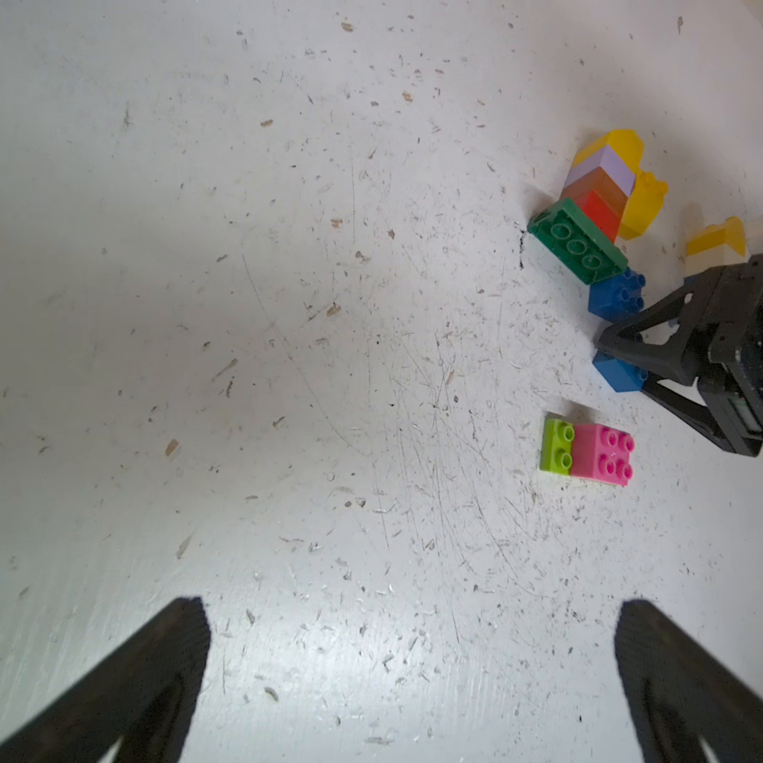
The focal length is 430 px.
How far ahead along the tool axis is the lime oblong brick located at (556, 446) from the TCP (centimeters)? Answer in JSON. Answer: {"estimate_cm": 16.4}
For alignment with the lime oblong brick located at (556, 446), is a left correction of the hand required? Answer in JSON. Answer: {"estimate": false}
